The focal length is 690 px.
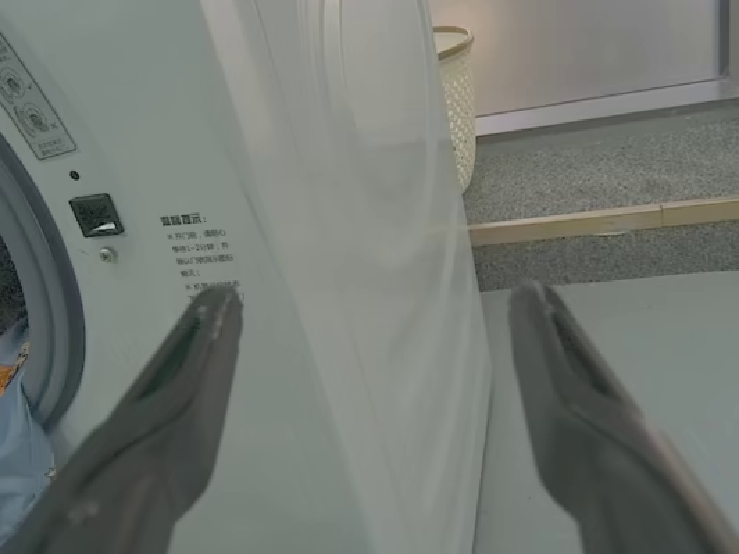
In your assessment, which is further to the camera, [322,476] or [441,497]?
[441,497]

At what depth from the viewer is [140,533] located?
0.079 meters

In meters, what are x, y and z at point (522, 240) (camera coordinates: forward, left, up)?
(1.062, -0.239, 0.059)

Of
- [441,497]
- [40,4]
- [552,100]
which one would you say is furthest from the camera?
[552,100]

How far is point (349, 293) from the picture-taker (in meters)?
0.415

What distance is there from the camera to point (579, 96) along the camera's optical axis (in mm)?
1240

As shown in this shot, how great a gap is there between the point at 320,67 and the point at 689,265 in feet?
2.706

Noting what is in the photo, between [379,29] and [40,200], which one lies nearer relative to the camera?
[40,200]

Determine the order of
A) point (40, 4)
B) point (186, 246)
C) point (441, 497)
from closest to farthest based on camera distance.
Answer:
point (40, 4) < point (186, 246) < point (441, 497)

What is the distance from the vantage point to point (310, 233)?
0.366m

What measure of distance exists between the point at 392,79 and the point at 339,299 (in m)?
0.208

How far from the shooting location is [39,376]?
44.5 cm

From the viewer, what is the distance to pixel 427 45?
0.640 m

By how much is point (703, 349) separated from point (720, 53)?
0.572 meters

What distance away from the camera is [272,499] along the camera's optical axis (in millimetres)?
424

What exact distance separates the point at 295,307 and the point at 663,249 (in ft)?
2.712

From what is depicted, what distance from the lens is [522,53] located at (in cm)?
121.7

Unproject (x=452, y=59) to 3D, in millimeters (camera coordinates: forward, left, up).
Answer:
(976, -122, 324)

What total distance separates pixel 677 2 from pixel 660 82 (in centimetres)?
14.4

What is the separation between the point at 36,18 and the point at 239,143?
0.344 feet

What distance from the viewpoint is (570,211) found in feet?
3.380

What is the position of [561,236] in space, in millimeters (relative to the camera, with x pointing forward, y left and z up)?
(1041, -295, 64)

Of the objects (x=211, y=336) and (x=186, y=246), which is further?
(x=186, y=246)
